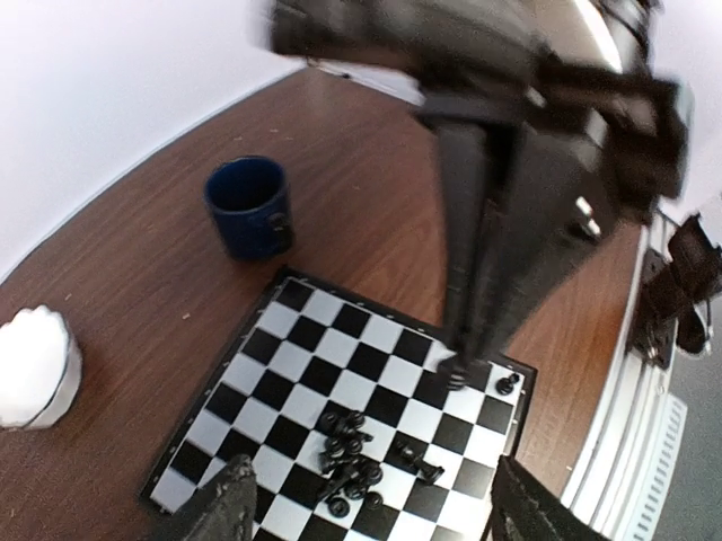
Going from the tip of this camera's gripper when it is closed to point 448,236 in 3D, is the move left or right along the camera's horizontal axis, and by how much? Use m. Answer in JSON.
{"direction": "right", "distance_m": 0.025}

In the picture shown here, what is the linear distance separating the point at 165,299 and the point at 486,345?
0.370 meters

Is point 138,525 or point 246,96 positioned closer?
point 138,525

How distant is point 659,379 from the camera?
35.6 cm

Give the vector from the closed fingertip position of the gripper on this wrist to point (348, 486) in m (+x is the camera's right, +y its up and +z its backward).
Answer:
(-0.020, -0.109, -0.178)

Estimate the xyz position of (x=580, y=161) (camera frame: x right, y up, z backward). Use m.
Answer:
(0.056, 0.032, -0.089)

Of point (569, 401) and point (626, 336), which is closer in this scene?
point (569, 401)

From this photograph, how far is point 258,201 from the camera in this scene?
43.3 cm

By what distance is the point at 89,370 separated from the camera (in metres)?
0.324

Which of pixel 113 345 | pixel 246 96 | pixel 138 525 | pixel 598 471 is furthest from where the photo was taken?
pixel 246 96

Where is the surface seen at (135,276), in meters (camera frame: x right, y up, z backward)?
(-0.280, 0.006, -0.394)

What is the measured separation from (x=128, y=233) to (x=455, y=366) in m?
0.465

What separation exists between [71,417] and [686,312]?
77.1 centimetres

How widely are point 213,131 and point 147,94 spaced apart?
131mm

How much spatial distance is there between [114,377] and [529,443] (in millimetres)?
421

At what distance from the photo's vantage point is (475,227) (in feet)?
0.394

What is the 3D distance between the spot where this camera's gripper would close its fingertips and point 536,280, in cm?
7.7

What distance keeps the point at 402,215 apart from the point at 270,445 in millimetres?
307

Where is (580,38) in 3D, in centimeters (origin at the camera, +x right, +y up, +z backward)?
(6.9, 8.0, -9.5)

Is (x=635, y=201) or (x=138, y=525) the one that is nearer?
(x=635, y=201)

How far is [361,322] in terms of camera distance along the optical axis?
0.364 m

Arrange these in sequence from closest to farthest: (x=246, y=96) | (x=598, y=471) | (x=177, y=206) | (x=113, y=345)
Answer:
(x=598, y=471)
(x=113, y=345)
(x=177, y=206)
(x=246, y=96)

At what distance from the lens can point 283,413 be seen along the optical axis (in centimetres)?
30.9

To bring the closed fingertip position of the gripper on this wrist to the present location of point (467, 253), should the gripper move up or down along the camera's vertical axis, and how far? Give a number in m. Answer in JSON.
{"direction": "up", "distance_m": 0.062}

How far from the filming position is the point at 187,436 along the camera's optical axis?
289 mm

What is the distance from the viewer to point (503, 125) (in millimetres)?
108

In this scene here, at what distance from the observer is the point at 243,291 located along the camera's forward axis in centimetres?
39.3
